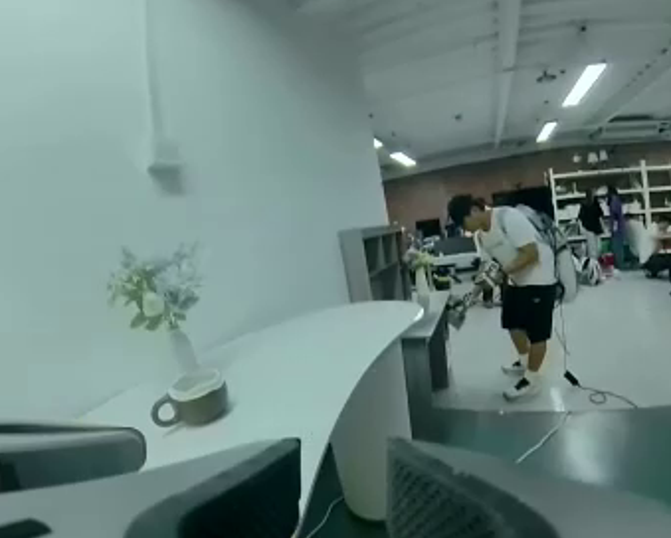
Operator: How far does the spot at pixel [478, 341] lie from the point of view of this shot (feet)?
Robot: 8.8 ft
Operator: How far is the spot at pixel [569, 323] from where the picture was taken (feet)?
Robot: 8.3 ft
Operator: What depth does the camera see the spot at pixel [228, 230] at (feet)?
Robot: 3.2 ft
Operator: From where this photo was taken, how far away is the spot at pixel [576, 378] (feet)?
Robot: 5.4 ft
Operator: I want the one farther from the camera, the spot at pixel [527, 151] or the spot at pixel [478, 70].
Robot: the spot at pixel [527, 151]
Operator: Please report the distance between the lens and the spot at pixel [565, 99]. Report lengths in feet.
Robot: 8.7 ft
